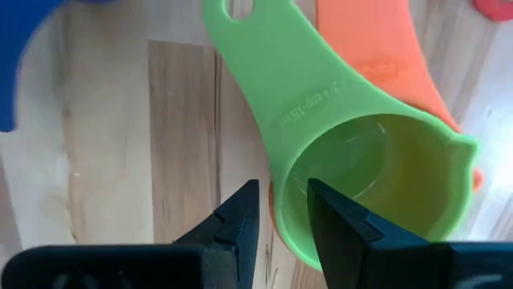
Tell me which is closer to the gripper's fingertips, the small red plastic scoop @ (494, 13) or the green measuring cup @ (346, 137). green measuring cup
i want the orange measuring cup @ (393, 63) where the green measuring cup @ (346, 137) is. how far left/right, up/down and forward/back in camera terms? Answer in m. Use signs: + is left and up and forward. 0.006, -0.028, 0.038
